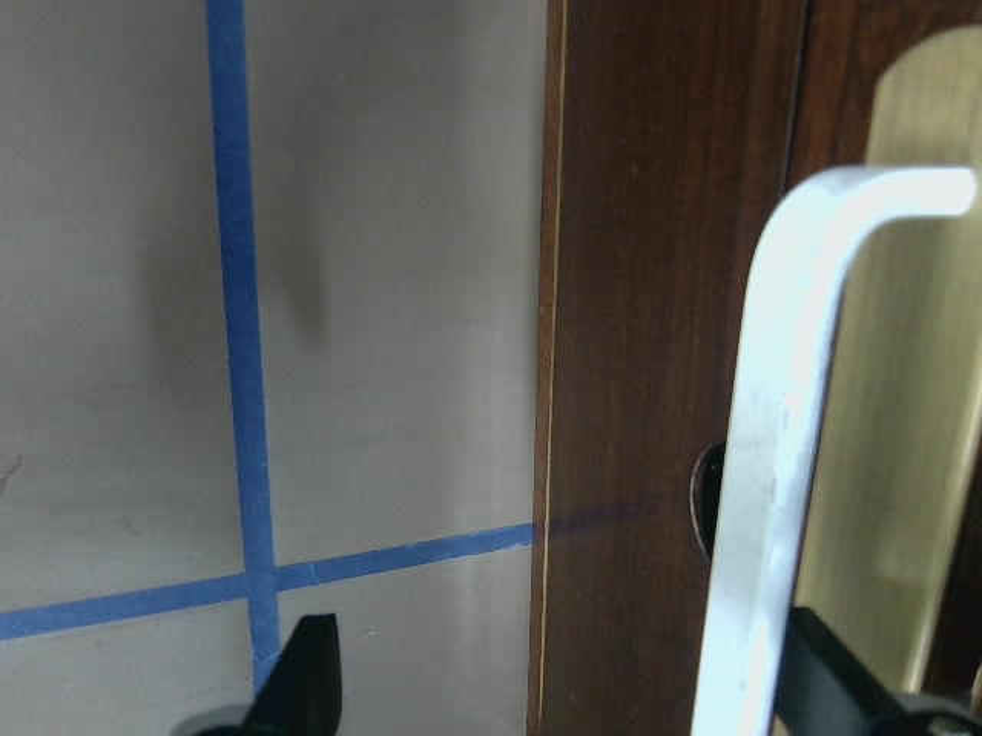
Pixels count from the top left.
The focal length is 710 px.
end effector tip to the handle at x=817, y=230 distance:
4.0 inches.
